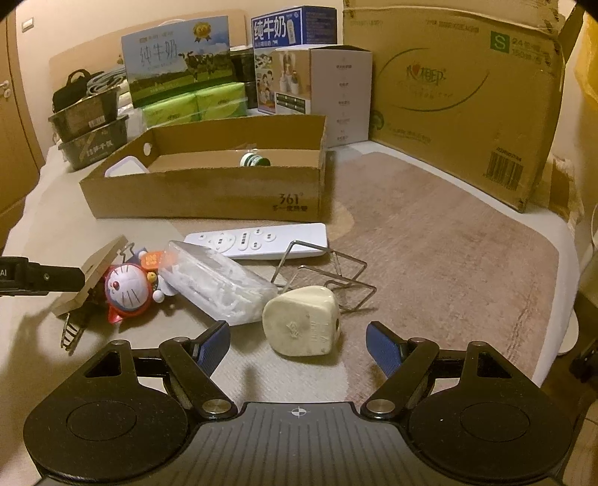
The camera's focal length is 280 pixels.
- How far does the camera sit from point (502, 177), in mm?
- Maybe 322 mm.
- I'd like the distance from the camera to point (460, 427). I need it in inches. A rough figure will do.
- Roughly 2 in from the viewpoint.
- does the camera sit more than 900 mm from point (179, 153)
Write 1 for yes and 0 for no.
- 0
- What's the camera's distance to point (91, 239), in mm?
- The camera is 304 mm from point (91, 239).
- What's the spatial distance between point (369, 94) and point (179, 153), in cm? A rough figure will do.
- 38 cm or so.
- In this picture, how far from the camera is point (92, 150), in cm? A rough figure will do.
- 52 cm from the camera.
